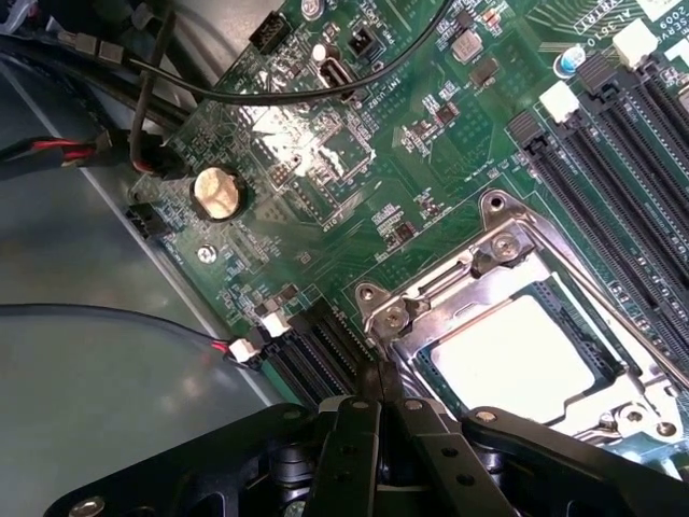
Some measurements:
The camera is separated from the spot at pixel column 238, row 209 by 6.5 inches.
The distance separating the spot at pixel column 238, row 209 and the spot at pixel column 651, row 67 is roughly 5.4 inches.
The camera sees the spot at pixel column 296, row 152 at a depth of 6.2 inches.
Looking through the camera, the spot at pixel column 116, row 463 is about 4.9 inches away.
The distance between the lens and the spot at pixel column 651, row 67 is 4.2 inches.
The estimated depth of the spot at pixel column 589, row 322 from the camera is 5.4 inches.
